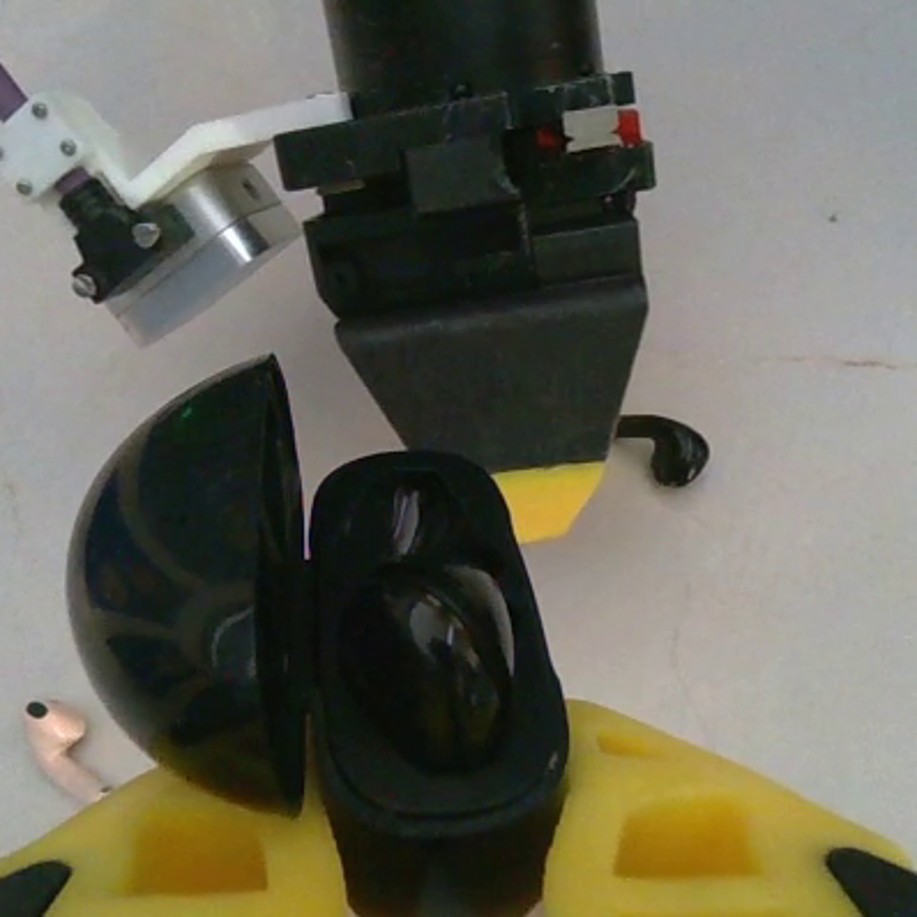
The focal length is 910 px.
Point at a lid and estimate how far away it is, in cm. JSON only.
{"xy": [183, 584], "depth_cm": 7.0}
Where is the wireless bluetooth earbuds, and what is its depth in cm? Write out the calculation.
Position in the image: (664, 448)
Endpoints: (636, 416), (697, 477)
Apparent size = √((697 − 636)² + (477 − 416)²) = 86 px
Real size ≈ 2.3 cm
Depth = focal length × real size / apparent size = 910 × 2.3 / 86 = 24.3 cm
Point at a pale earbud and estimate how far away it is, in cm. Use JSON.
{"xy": [54, 736], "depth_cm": 21.8}
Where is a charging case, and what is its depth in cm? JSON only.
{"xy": [422, 678], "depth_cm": 7.3}
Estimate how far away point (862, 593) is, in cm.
21.7
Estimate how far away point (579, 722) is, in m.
0.083
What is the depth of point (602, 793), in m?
0.073
